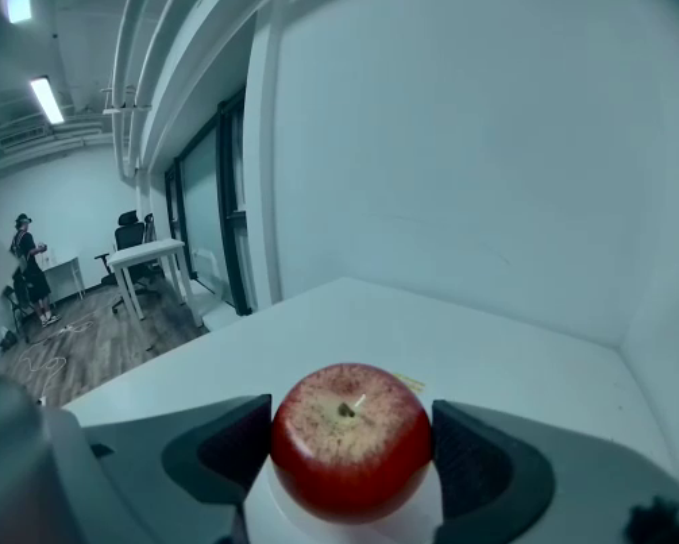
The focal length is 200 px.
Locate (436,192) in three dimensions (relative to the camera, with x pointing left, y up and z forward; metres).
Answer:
(-0.178, 0.152, 0.347)

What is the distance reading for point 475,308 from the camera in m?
0.335

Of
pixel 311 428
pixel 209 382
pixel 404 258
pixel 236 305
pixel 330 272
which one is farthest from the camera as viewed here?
pixel 236 305

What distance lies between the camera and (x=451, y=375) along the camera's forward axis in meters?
0.183

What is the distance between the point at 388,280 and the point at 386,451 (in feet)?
1.361

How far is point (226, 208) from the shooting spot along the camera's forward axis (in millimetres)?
1435

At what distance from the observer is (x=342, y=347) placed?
242mm

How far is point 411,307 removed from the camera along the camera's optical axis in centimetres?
34.3

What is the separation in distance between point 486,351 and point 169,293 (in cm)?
343.7

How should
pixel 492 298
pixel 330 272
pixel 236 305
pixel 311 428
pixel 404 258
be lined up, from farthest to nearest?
pixel 236 305
pixel 330 272
pixel 404 258
pixel 492 298
pixel 311 428

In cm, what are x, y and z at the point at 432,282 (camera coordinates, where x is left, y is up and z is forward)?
(-18.8, -1.9, 38.7)

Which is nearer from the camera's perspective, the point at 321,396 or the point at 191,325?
the point at 321,396

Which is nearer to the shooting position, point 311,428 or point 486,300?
point 311,428

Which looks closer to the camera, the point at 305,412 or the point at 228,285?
the point at 305,412

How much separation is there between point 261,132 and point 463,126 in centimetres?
57.6

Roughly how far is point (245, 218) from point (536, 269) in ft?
4.733

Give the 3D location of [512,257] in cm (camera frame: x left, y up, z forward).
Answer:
(-29.4, 3.4, 28.2)

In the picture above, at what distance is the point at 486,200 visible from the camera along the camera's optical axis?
0.294m

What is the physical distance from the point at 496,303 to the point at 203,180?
8.071 ft

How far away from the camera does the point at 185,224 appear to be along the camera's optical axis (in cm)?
256.2

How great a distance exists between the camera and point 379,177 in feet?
1.355

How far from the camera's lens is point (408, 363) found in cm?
20.8

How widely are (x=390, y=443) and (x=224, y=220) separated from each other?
1728 millimetres
